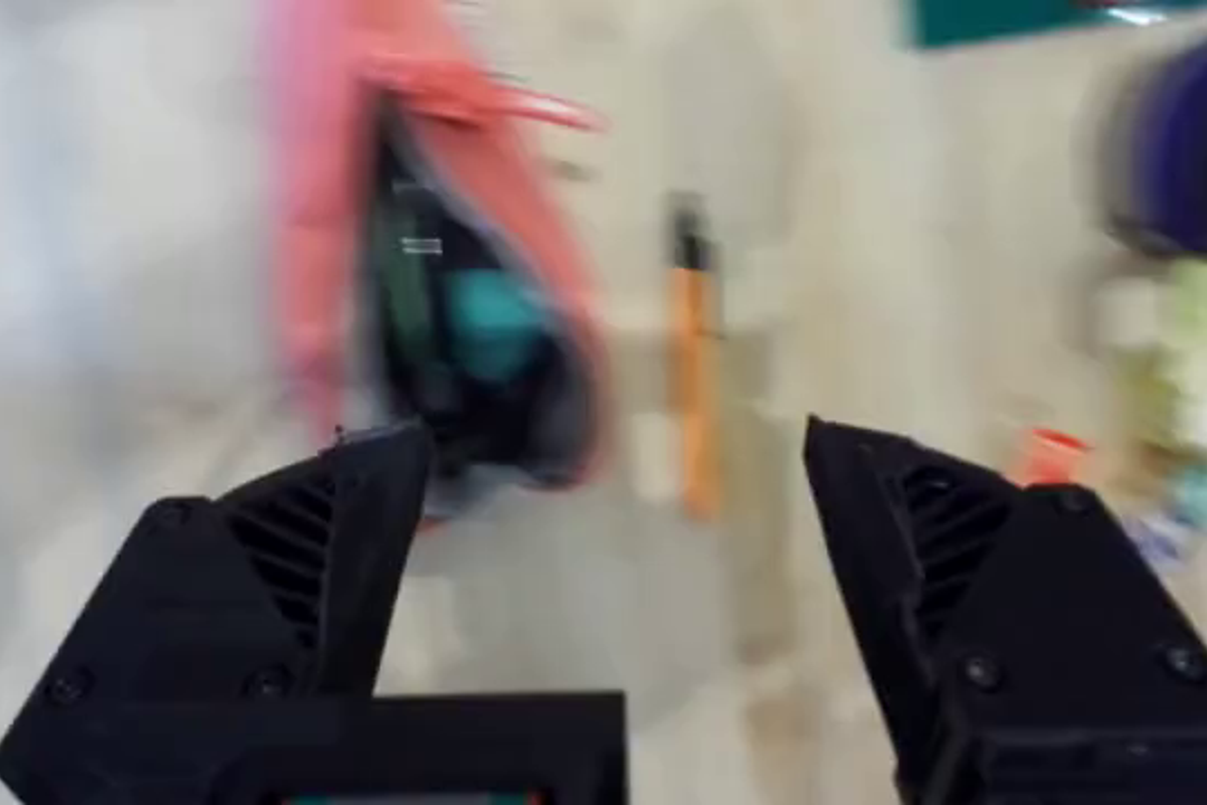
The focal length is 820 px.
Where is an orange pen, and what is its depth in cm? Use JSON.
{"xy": [696, 327], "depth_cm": 35.3}
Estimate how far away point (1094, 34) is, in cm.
37.1
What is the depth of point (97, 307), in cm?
32.3
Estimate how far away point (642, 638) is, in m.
0.375
